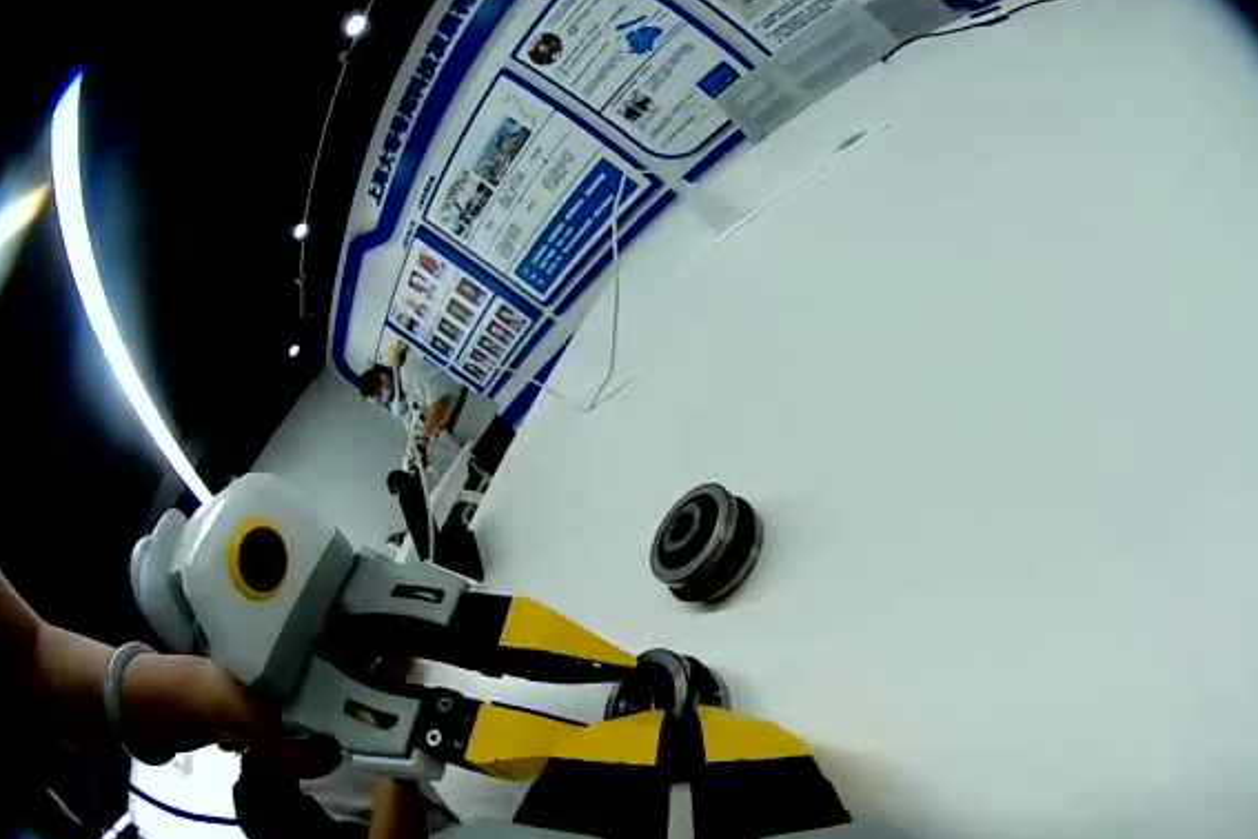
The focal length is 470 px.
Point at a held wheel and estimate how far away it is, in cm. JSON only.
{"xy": [662, 680], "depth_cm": 13.4}
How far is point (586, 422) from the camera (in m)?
0.445
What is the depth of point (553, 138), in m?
1.772
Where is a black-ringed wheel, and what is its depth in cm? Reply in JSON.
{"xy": [704, 542], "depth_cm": 15.7}
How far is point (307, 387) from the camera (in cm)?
354.8
